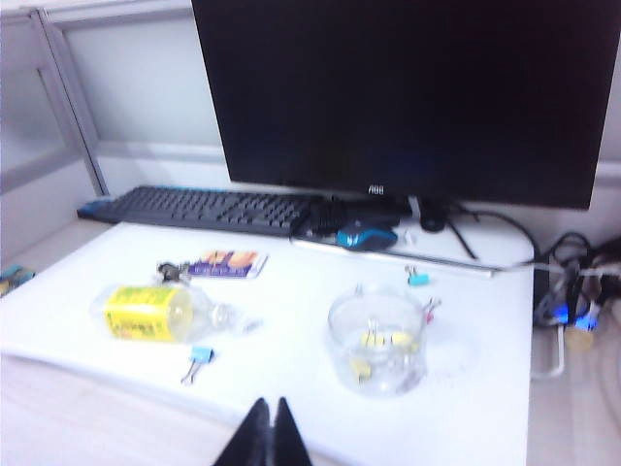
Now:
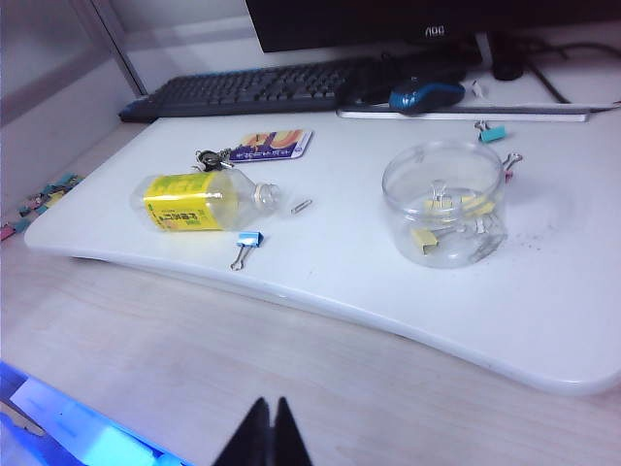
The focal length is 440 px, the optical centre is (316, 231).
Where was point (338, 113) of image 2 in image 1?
[291, 240]
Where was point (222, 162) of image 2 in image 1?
[180, 274]
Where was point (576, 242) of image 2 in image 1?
[481, 382]
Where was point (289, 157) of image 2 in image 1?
[244, 277]
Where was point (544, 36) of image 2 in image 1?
[462, 203]
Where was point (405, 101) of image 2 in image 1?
[349, 240]
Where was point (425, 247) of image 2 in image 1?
[361, 377]
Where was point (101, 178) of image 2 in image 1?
[54, 276]
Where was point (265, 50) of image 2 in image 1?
[232, 179]
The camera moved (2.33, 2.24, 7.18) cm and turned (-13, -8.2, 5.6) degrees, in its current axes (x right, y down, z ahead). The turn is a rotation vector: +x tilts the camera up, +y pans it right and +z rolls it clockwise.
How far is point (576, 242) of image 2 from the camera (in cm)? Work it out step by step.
Same point in image 1: (481, 382)
Lens distortion: small
Without the rotation = (481, 382) rotated by (13, 8.2, -5.6) degrees = (557, 263)
Shift in y = 263 - 242 = 21 px
Pixels from centre = 263 - 231 = 32 px
Depth = (focal length * move down - pixels from centre * move ahead) / shift = (440 * 2.24 - 32 * 7.18) / 21 = (985.6 - 229.76) / 21 = 755.84 / 21 = 36.0 cm
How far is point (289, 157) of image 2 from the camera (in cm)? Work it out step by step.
Same point in image 1: (244, 277)
Lens distortion: small
Without the rotation = (244, 277) rotated by (13, 8.2, -5.6) degrees = (308, 180)
Shift in y = 180 - 157 = 23 px
Pixels from centre = 180 - 231 = -51 px
Depth = (focal length * move down - pixels from centre * move ahead) / shift = (440 * 2.24 - (-51) * 7.18) / 23 = (985.6 - (-366.18)) / 23 = 1351.78 / 23 = 58.8 cm
